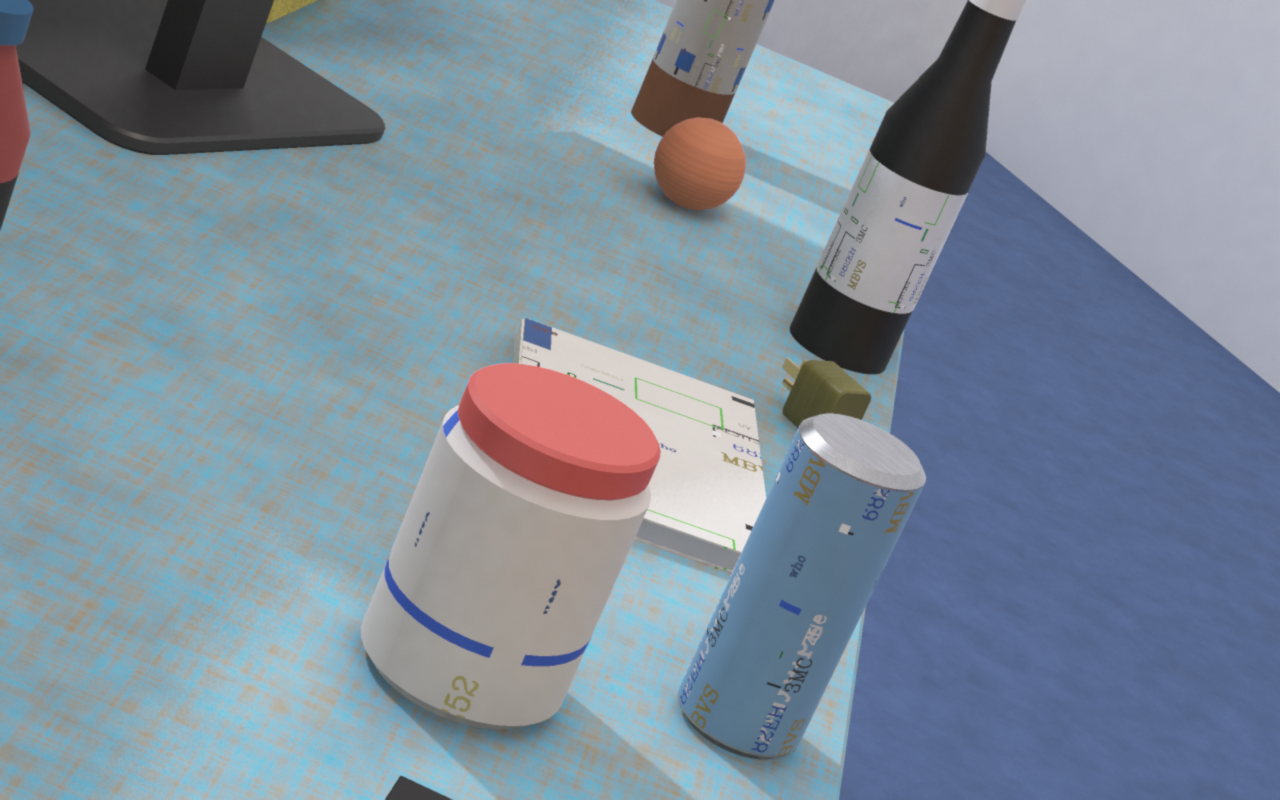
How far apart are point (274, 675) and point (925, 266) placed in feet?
2.012

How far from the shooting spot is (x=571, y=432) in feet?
3.182

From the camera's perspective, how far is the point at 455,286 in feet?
4.544

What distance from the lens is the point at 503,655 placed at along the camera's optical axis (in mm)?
978

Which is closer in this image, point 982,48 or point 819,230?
point 982,48

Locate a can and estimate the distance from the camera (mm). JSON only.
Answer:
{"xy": [800, 585], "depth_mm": 1022}

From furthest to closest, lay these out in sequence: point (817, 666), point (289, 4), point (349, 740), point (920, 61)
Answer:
point (920, 61), point (289, 4), point (817, 666), point (349, 740)

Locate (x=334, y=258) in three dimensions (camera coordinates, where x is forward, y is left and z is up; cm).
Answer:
(135.6, 15.5, 7.2)

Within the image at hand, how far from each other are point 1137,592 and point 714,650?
2.706 meters

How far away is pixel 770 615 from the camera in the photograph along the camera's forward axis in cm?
102.9

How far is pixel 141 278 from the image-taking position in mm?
1243

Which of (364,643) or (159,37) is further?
(159,37)

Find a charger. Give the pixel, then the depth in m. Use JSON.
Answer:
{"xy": [822, 391], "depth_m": 1.374}

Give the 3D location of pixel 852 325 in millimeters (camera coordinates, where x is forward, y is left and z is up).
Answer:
(1489, -119, 42)

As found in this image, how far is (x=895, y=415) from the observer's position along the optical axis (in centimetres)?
392.3

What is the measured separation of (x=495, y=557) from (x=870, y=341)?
1.868 feet

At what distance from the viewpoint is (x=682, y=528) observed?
119.6 centimetres

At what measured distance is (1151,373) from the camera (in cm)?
458.7

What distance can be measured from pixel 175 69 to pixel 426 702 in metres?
0.579
